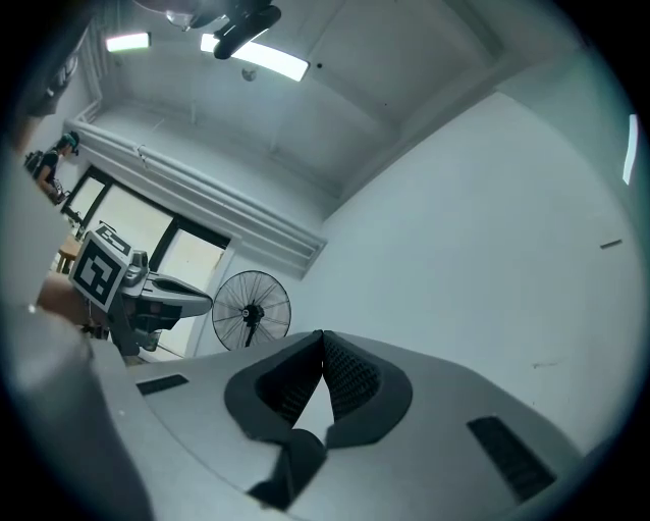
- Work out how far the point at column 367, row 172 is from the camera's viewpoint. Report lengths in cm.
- ~197.6 cm.
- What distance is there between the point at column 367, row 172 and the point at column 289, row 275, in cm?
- ~180.2 cm.
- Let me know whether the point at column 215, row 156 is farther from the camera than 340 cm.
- No.
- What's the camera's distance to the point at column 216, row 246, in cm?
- ~175.4 cm.
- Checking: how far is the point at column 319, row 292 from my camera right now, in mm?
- ~1424 mm.
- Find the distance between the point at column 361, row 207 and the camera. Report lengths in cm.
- ~139.7 cm.
